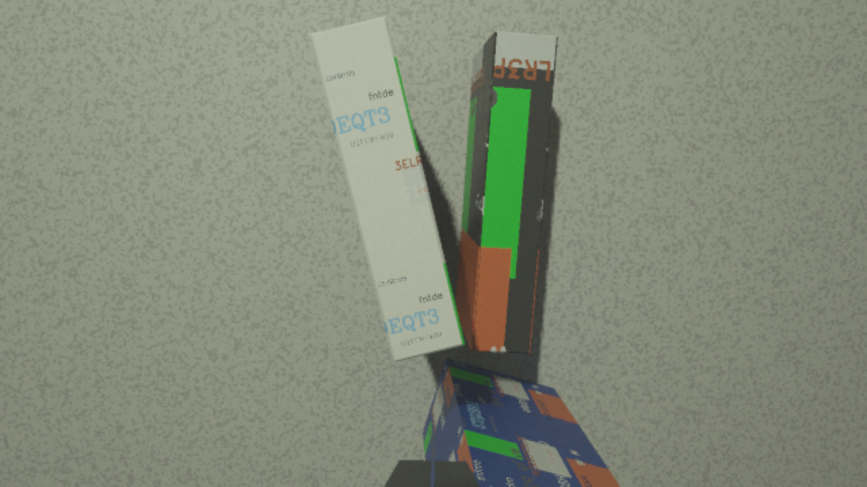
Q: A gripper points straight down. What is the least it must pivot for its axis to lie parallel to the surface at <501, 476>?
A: 0°
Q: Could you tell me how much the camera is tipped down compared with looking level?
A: 81°
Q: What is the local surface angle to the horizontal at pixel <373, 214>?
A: 0°
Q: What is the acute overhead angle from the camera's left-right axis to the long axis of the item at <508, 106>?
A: 86°
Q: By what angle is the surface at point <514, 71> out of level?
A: 0°
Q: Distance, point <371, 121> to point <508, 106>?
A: 9 cm
